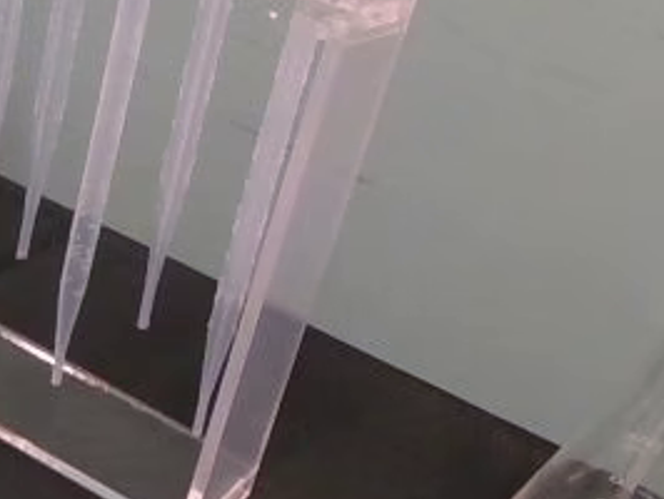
Estimate the camera's range to the point at (91, 38). Tell me briefly.
Answer:
I'd estimate 70.7 cm.
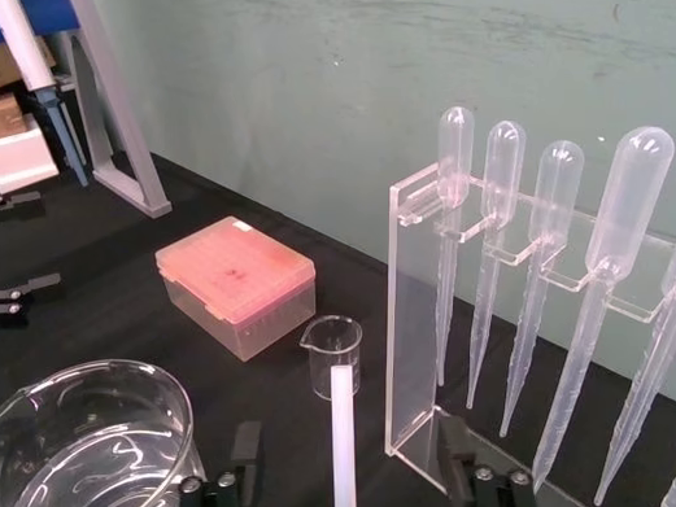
Estimate the camera's range to the point at (535, 300). Tell me briefly.
Answer:
I'd estimate 20.5 cm.
